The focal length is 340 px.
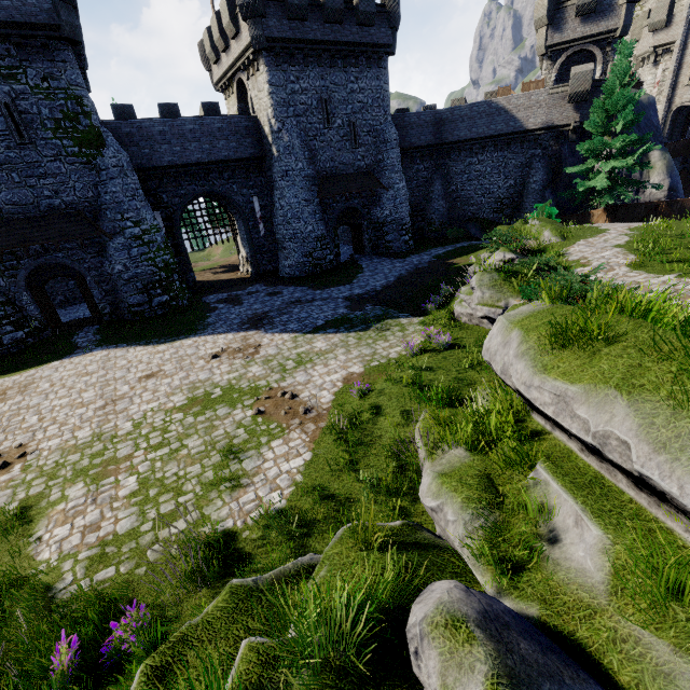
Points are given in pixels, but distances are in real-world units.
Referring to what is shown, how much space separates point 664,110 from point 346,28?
1342 inches

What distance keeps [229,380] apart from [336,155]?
20.6 m

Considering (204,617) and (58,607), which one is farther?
(58,607)

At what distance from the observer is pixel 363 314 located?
16641mm

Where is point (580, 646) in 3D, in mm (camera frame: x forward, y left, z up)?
(3342, -2282, -2919)

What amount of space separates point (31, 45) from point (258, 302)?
1567cm

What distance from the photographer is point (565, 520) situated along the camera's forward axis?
4.39 meters

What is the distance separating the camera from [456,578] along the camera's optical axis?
4566 mm

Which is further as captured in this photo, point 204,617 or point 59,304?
point 59,304

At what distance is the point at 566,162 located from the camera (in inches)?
1075

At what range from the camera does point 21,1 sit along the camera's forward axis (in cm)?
1535

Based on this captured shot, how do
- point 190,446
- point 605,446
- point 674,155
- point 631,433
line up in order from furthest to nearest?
point 674,155
point 190,446
point 605,446
point 631,433

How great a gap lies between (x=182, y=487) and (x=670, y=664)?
332 inches

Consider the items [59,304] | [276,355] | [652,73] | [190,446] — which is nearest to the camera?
[190,446]

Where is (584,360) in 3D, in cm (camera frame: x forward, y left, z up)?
(468, -325, -21)

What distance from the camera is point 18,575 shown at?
6.69m

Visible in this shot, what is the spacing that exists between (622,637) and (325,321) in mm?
14160

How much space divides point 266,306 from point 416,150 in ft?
69.7

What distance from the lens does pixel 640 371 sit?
3.99m

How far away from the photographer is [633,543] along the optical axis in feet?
12.0

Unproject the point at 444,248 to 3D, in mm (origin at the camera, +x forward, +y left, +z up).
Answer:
(28500, -8238, 7971)

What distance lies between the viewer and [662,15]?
1270 inches

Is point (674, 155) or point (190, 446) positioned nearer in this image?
point (190, 446)
